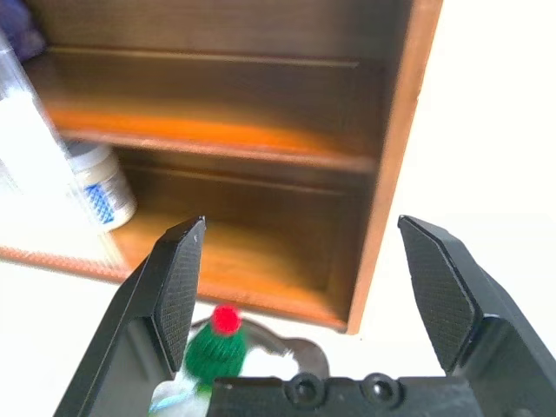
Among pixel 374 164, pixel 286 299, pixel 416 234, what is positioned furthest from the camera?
pixel 286 299

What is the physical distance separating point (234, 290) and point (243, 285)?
0.41 inches

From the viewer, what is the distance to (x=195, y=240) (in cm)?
10.3

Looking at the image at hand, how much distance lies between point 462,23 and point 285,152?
12.1cm

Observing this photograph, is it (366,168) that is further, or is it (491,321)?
(366,168)

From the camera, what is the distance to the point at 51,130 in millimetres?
247

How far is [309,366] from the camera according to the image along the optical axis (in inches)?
11.66

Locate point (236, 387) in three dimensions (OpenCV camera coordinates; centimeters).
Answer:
(-0.7, 3.4, 6.3)

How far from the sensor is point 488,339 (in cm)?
7.2

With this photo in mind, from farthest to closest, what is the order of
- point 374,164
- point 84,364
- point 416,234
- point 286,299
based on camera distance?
point 286,299 → point 374,164 → point 416,234 → point 84,364

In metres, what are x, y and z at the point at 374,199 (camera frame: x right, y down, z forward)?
(0.066, -0.005, 0.221)

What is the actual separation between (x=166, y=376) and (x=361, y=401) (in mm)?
47

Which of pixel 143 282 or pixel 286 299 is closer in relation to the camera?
pixel 143 282

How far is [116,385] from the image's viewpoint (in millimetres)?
65

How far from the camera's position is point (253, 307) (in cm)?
34.6

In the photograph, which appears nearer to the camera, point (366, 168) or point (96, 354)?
point (96, 354)

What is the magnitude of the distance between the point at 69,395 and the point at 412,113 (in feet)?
0.58

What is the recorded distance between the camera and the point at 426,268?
0.09m

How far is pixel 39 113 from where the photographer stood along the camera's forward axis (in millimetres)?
236

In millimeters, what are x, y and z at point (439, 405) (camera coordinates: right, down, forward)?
(30, 36, 61)

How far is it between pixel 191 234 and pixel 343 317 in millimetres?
253

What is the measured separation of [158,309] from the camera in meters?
0.07
